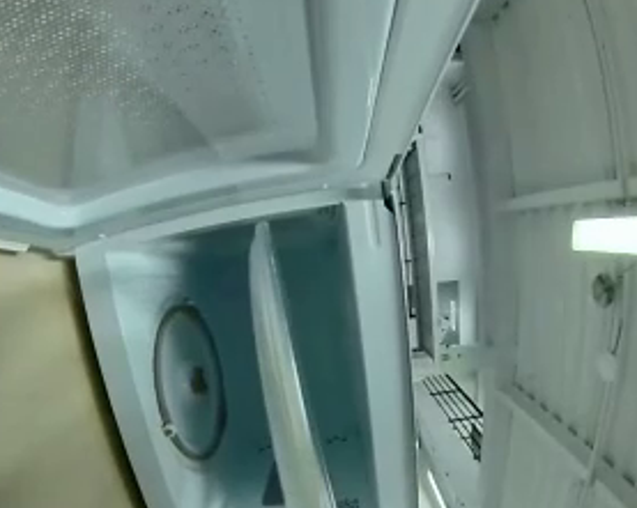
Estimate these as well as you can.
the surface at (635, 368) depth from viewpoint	170 cm
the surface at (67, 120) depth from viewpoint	13 cm
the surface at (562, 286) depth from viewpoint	254 cm
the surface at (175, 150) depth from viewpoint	17 cm
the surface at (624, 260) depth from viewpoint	185 cm
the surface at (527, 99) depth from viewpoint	282 cm
